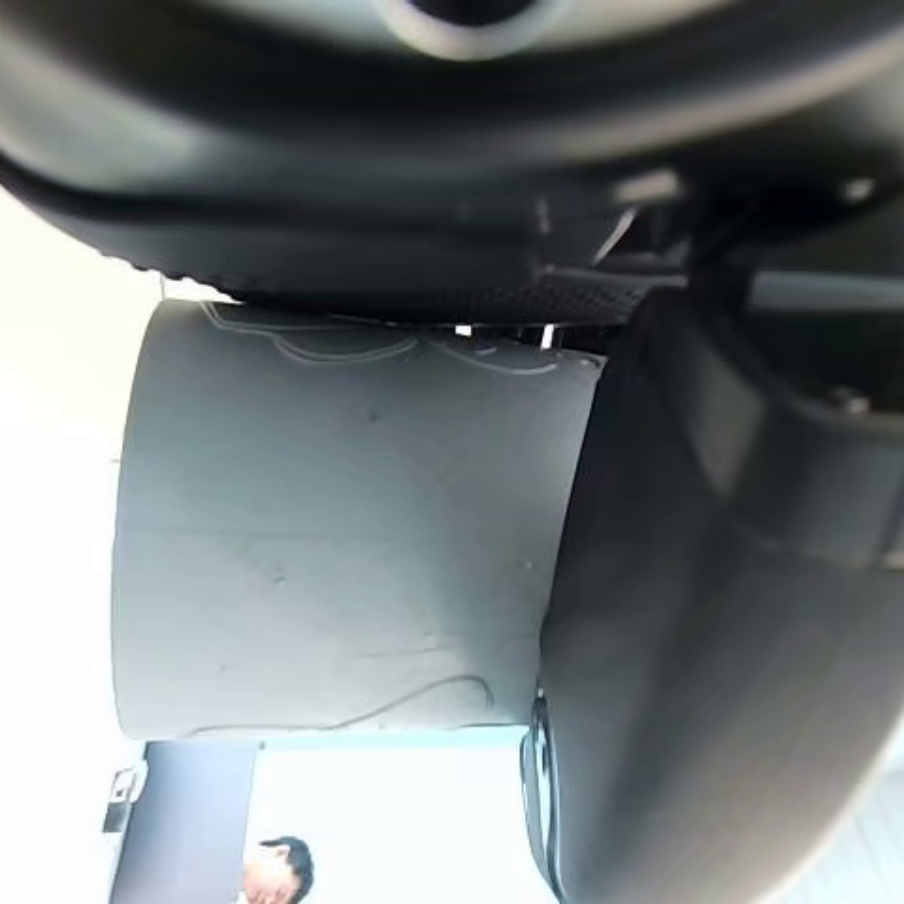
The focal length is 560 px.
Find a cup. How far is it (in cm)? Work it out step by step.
Position in the image: (328, 548)
Endpoints: (320, 728), (373, 328)
Span in the image = √((373 - 320)² + (728 - 328)²) = 403 px
Actual span ≈ 5.2 cm
Distance from the camera = focal length · actual span / span in the image = 560 · 5.2 / 403 = 7.2 cm
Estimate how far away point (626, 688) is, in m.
0.055
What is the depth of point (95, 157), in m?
0.046
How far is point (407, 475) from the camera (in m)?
0.069
